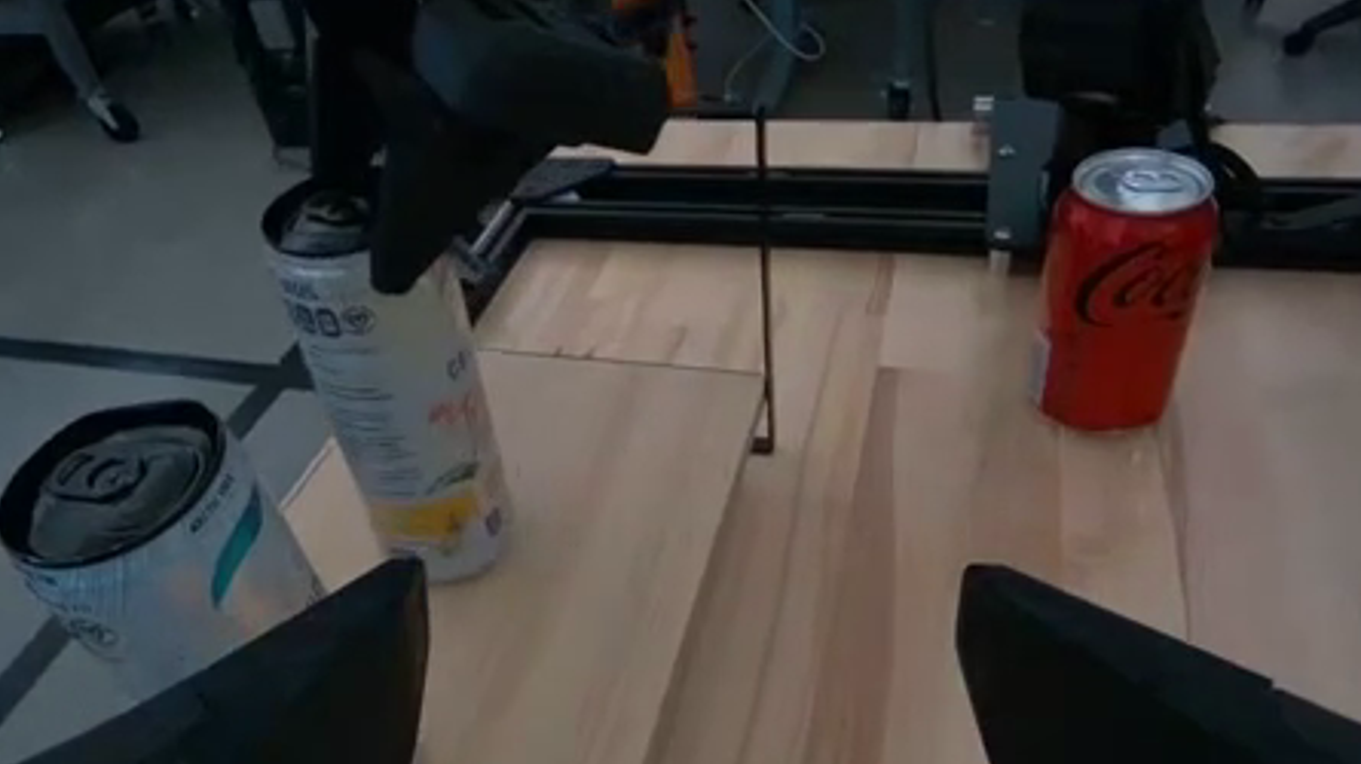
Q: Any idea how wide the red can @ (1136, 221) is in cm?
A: Roughly 6.4cm.
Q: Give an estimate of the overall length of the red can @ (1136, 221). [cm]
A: It's 13.1cm long.
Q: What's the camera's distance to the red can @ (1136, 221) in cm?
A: I'd estimate 40.2cm.
